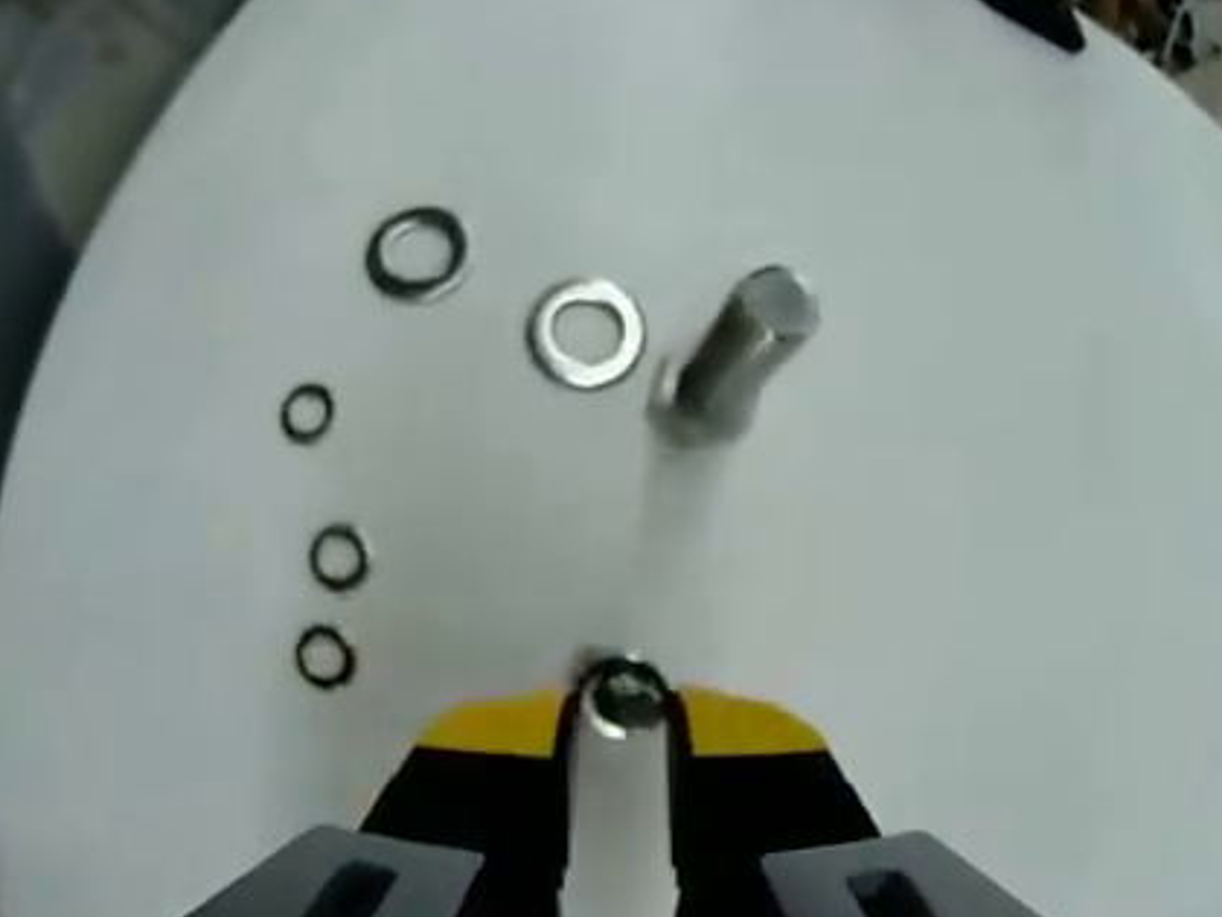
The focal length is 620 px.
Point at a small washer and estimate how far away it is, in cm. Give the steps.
Position in the image: (574, 374)
Edge pixels: (528, 334), (644, 334)
Span in pixels = 644 − 528 = 116 px
Physical span ≈ 3.5 cm
Depth = focal length × physical span / span in pixels = 620 × 3.5 / 116 = 18.7 cm
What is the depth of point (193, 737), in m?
0.14
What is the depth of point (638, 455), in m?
0.18
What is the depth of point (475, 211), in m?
0.20
